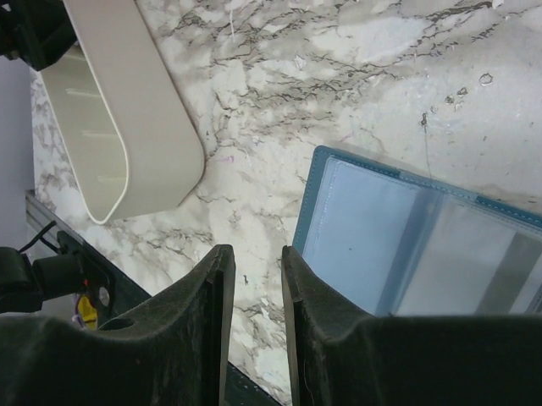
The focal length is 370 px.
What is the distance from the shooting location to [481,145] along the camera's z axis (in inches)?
7.41

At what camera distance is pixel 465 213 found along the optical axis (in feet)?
0.623

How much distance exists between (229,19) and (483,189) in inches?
9.11

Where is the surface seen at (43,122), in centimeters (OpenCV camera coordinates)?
(-39.2, -13.9, 62.6)

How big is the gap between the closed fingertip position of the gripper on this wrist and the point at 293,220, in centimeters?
13.1

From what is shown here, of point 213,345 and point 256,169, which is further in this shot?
point 256,169

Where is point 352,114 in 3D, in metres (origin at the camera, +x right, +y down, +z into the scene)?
(0.052, -0.057, 0.235)

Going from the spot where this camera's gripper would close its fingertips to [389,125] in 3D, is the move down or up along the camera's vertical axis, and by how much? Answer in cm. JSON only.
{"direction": "up", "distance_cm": 6.6}

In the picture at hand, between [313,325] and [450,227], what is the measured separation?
15.5 cm

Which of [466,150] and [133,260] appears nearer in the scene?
[466,150]

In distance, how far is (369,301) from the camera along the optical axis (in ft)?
0.749

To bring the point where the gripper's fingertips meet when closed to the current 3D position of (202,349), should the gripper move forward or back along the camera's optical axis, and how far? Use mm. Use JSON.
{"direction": "back", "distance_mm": 65}

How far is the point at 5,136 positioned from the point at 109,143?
464 mm

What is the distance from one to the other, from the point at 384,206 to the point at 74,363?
197mm

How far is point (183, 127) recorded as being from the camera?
0.333 m

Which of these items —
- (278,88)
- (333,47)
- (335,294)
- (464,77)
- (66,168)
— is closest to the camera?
(335,294)

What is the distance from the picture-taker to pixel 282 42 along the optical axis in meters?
0.266

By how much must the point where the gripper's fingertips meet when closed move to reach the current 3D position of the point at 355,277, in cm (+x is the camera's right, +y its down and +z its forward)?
(5.9, 2.8, 8.3)

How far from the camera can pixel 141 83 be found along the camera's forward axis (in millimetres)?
325

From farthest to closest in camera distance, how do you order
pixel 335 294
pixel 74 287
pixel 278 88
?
pixel 74 287 → pixel 278 88 → pixel 335 294

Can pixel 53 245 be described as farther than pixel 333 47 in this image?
Yes

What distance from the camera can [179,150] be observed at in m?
0.319

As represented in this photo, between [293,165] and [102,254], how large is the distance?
0.375 metres

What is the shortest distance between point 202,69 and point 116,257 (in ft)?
0.968

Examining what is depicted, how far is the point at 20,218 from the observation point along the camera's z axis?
2.467ft

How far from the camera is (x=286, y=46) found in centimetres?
26.4

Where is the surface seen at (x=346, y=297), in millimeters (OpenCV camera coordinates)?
(49, 61, 237)
